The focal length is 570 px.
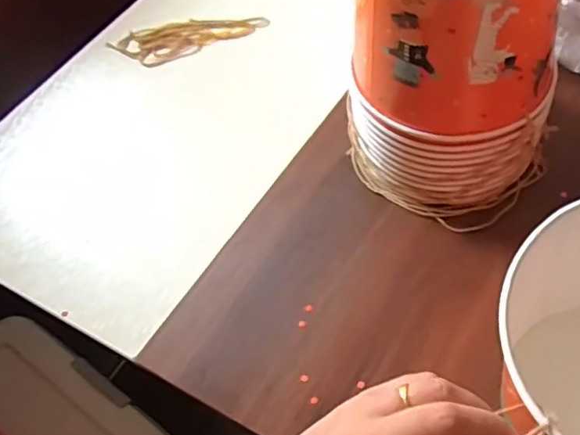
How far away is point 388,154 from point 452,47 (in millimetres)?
122

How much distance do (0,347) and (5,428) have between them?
0.401 feet

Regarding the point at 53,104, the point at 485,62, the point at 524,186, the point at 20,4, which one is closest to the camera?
the point at 485,62

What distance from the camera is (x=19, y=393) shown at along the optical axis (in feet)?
3.067

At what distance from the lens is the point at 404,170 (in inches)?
18.11

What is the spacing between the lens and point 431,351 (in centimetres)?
41.0

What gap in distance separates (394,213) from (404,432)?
27.6cm

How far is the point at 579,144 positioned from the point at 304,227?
29.1 centimetres

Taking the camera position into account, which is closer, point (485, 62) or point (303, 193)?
point (485, 62)

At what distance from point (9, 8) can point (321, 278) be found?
65.4cm

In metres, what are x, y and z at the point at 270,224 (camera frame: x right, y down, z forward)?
(-0.013, 0.007, 0.494)

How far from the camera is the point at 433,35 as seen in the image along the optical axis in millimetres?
360

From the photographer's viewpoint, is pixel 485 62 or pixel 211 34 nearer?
pixel 485 62

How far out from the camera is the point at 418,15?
0.354 meters

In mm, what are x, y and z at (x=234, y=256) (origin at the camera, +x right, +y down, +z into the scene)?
(-42, 33, 482)

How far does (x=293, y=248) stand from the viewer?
47.2 cm

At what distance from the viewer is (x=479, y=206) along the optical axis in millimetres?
465

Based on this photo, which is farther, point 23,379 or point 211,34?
point 23,379

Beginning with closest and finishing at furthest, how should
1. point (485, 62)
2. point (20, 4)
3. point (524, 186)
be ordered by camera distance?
point (485, 62), point (524, 186), point (20, 4)

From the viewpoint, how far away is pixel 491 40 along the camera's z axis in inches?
13.82

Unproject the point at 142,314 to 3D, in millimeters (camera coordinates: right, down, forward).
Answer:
(-113, 78, 474)

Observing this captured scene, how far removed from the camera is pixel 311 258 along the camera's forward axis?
46.3cm

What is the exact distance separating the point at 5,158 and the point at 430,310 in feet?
1.412
